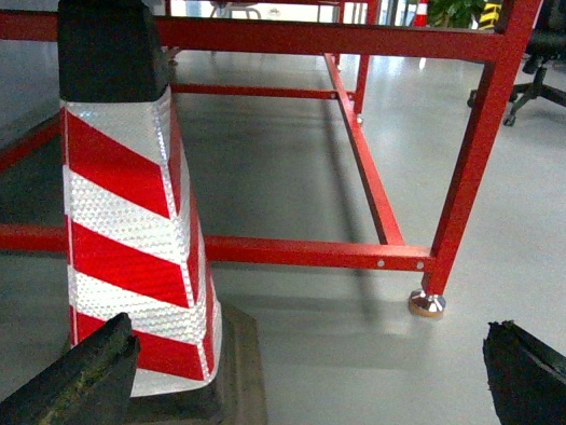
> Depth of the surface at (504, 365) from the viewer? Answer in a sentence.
The distance between the lens and the surface at (504, 365) is 9.5 centimeters.
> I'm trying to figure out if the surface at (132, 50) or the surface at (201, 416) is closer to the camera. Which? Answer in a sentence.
Comparing how far the surface at (132, 50) and the surface at (201, 416) are from the camera, the nearer is the surface at (132, 50).
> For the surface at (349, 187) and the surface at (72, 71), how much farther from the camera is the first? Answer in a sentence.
Relative to the camera, the surface at (349, 187) is deeper than the surface at (72, 71) by 103.8 centimeters.
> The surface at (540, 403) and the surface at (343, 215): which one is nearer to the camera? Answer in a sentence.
Between the surface at (540, 403) and the surface at (343, 215), the one closer to the camera is the surface at (540, 403).
